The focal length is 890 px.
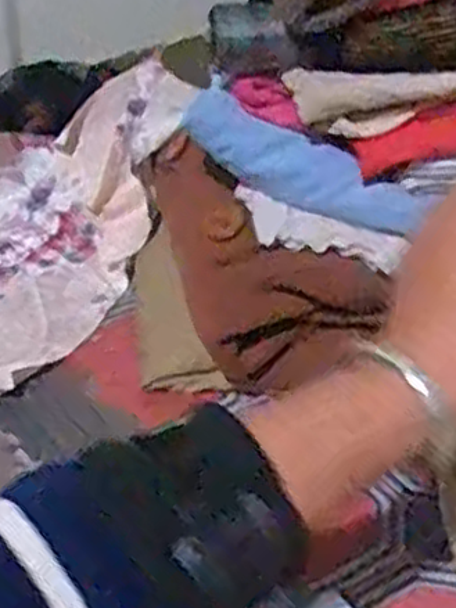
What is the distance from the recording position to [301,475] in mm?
324

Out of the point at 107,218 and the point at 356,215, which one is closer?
the point at 356,215

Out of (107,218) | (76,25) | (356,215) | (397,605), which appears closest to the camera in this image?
(397,605)

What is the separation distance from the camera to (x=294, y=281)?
61.3cm

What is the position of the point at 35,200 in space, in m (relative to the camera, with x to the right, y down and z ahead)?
(-0.181, -0.096, 0.842)

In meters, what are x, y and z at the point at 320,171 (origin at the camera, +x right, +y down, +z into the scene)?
(0.060, -0.085, 0.612)

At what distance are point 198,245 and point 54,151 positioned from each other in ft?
0.77

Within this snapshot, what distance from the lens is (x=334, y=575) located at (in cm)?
54.4

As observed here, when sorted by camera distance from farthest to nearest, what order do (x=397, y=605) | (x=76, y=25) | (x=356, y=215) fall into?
(x=76, y=25), (x=356, y=215), (x=397, y=605)

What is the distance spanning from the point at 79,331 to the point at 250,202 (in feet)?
0.65

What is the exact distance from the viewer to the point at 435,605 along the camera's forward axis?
1.703 feet

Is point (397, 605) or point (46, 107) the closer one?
point (397, 605)

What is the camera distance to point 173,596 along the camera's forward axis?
31.9 centimetres

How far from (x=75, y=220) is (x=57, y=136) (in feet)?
0.26

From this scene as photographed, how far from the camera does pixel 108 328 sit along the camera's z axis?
28.43 inches

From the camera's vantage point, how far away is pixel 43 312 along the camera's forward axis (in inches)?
28.92

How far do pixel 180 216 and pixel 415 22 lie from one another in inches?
9.00

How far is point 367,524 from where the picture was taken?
569 mm

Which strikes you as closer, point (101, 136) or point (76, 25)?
point (101, 136)

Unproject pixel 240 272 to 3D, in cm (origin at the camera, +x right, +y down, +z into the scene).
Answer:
(0.8, -2.0, 62.2)

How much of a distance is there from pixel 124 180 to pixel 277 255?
0.827 ft

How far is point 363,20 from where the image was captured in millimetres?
554

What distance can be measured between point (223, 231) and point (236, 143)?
6.6cm
